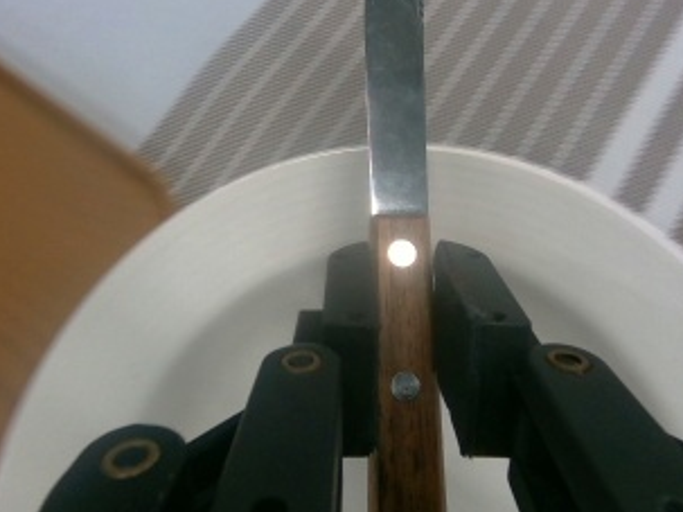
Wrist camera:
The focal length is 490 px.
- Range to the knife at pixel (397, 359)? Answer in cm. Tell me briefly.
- Looks like 8.7 cm.
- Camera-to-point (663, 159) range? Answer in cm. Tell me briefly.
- Depth: 17.2 cm.
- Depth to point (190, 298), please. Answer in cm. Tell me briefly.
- 14.3 cm.
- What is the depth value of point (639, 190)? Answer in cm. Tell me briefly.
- Its depth is about 16.9 cm.
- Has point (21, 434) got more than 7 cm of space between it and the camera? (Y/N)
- Y
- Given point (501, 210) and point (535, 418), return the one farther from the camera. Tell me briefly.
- point (501, 210)
